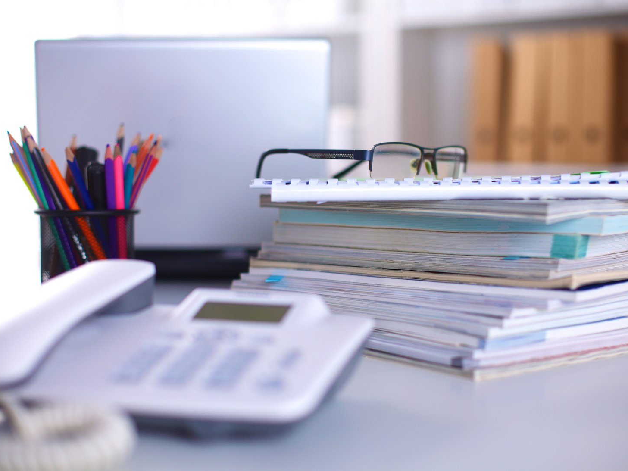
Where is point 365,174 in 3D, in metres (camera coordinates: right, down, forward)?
(0.06, -0.07, 0.69)

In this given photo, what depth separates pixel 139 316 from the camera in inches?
16.6

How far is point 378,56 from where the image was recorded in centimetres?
203

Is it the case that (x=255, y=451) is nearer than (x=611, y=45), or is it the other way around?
(x=255, y=451)

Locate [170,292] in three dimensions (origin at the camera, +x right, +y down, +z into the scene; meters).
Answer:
(-0.19, 0.08, 0.82)

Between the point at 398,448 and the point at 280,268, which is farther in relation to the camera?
the point at 280,268

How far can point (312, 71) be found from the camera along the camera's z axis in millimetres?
888

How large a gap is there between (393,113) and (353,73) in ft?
1.07

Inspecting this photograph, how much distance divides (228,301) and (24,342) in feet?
0.46

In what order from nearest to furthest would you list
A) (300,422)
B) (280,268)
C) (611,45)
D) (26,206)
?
1. (300,422)
2. (280,268)
3. (611,45)
4. (26,206)

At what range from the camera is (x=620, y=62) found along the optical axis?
170 cm

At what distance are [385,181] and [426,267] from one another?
86 mm

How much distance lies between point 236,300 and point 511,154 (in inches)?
61.5

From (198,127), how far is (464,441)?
64 centimetres

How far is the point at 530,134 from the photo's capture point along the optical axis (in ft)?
5.86

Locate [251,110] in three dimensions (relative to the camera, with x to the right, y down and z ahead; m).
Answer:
(-0.09, -0.18, 0.89)

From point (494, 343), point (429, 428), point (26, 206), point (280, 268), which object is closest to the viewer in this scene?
point (429, 428)

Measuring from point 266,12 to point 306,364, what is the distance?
6.58ft

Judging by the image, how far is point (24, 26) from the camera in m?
2.09

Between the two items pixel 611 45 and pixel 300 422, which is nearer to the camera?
pixel 300 422

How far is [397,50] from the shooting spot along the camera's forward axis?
6.62 ft

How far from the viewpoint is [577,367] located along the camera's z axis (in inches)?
20.1

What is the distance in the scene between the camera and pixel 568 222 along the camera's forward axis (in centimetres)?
51
